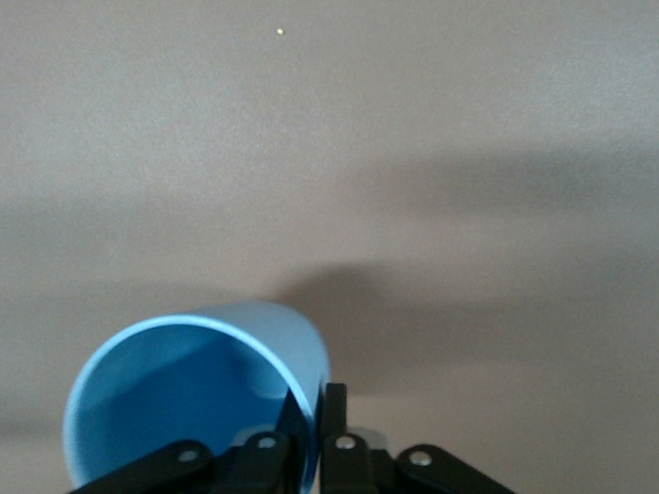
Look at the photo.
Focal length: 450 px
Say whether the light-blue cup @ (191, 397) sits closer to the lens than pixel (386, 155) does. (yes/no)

yes

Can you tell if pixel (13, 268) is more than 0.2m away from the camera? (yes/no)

yes

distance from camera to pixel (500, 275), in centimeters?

about 23.7cm

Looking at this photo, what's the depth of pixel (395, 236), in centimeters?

about 23.7cm

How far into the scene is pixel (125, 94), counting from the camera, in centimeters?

about 23.5cm

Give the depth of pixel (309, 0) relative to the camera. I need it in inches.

about 8.6in

